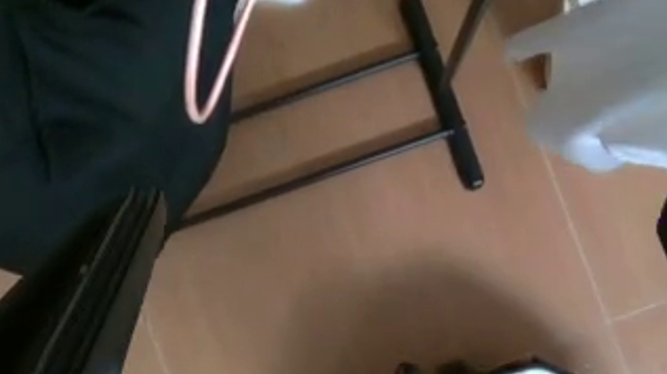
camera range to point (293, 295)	1.32 m.
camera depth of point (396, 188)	1.34 m.
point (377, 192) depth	1.34 m.
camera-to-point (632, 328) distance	1.28 m.
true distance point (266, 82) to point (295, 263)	0.36 m.
